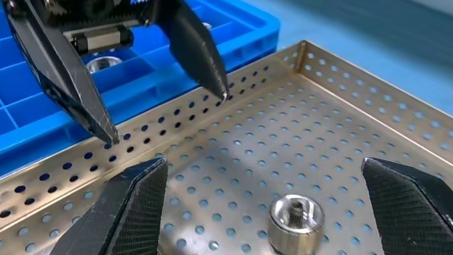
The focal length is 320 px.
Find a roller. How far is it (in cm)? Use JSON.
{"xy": [294, 222], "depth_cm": 19.6}
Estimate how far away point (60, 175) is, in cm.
21.0
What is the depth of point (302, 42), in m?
0.329
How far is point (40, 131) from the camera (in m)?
0.187
